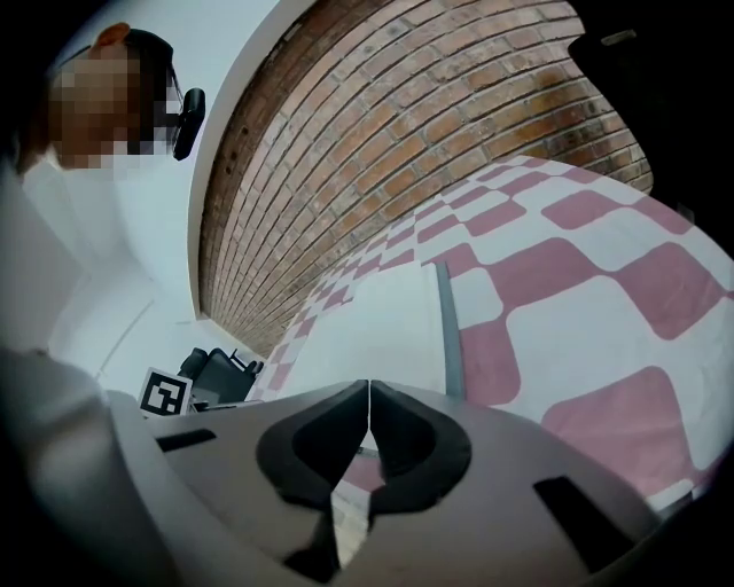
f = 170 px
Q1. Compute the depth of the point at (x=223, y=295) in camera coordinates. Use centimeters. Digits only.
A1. 122.9

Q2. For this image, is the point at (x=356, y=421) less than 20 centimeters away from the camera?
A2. yes

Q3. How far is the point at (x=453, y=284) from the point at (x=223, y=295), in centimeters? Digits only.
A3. 172.3

